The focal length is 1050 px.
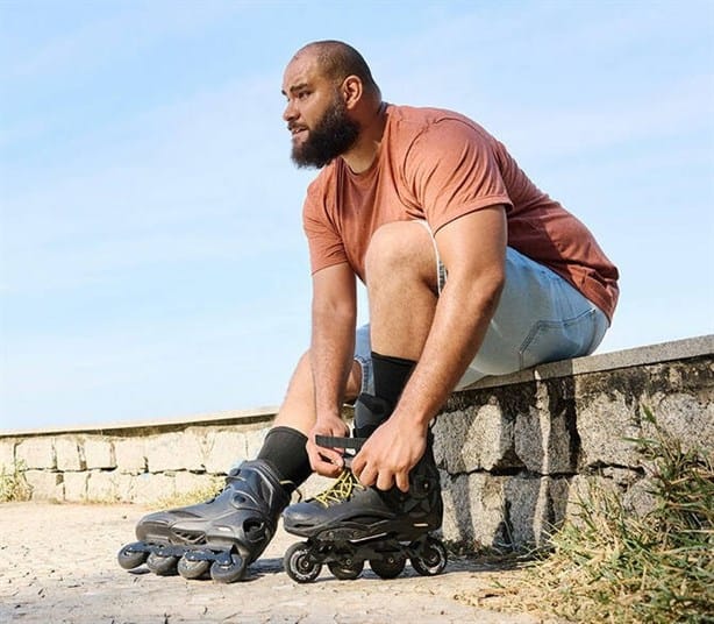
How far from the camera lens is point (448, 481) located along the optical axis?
141 inches

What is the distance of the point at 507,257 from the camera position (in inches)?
114

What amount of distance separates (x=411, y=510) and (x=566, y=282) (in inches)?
34.3

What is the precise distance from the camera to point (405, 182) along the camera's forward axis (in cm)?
285

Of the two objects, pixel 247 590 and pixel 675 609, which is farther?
pixel 247 590

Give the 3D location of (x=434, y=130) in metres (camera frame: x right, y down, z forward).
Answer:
(0.21, -0.49, 2.83)

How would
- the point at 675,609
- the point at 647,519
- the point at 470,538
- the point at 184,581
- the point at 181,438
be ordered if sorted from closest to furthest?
the point at 675,609 < the point at 647,519 < the point at 184,581 < the point at 470,538 < the point at 181,438

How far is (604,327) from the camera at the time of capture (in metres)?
3.28

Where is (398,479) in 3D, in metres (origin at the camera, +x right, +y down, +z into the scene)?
(0.10, 0.40, 2.52)

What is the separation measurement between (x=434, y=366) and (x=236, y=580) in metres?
0.86

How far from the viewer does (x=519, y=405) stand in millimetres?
3225

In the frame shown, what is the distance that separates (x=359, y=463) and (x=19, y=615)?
90 centimetres

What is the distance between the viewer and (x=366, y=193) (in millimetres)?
3051

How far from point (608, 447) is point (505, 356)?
0.40 metres

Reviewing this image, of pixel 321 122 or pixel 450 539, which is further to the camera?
pixel 450 539

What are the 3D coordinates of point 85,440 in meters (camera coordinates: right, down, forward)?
(-1.90, 0.90, 7.35)

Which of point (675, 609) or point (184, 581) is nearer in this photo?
point (675, 609)

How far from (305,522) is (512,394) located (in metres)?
0.87

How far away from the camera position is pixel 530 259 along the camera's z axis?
10.2 feet

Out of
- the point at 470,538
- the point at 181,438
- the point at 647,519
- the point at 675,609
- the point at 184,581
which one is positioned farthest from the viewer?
the point at 181,438

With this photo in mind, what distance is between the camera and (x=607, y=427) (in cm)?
286

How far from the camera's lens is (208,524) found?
2904 millimetres

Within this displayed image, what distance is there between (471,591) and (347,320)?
0.94 m
